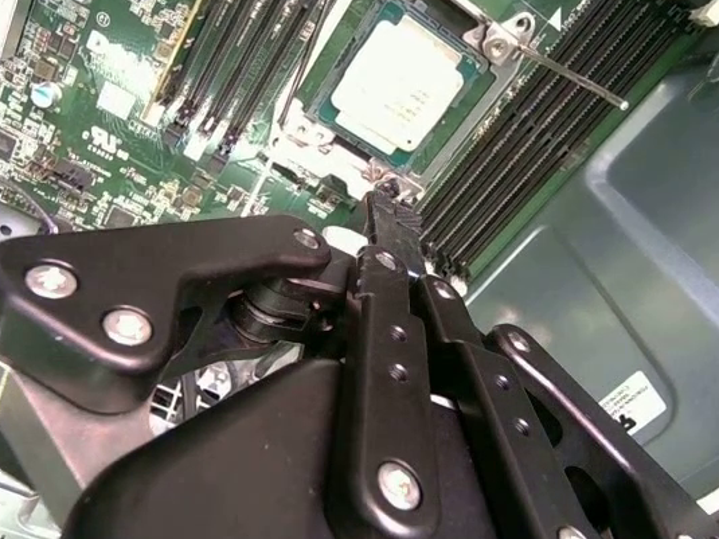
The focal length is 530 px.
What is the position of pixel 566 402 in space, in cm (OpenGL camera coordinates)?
(4.2, -2.7, -11.1)

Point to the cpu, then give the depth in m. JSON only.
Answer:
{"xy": [399, 75], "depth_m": 0.208}

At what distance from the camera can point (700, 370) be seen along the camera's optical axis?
154mm

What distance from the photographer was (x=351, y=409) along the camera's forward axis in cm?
7.6

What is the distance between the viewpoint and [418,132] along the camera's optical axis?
0.221m

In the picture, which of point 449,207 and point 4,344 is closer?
point 4,344

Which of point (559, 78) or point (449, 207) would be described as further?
point (449, 207)

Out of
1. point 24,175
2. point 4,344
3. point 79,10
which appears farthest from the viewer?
point 24,175

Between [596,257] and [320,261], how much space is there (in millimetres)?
138

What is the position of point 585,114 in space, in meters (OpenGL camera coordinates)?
(0.096, 0.066, -0.225)

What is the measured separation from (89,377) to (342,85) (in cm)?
17.0

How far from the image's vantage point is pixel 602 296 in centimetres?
19.8

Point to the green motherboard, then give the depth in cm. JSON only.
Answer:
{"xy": [118, 55], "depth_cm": 20.7}

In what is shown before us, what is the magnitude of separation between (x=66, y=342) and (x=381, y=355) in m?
0.048

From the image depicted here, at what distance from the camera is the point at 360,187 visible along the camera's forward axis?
23.1 centimetres

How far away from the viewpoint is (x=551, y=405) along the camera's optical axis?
11.2 cm

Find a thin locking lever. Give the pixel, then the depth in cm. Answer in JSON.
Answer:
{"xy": [594, 89], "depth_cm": 21.9}

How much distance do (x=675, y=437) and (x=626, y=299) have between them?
0.169ft

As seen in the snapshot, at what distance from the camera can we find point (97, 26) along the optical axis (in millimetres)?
200

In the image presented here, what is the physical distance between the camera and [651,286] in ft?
0.596
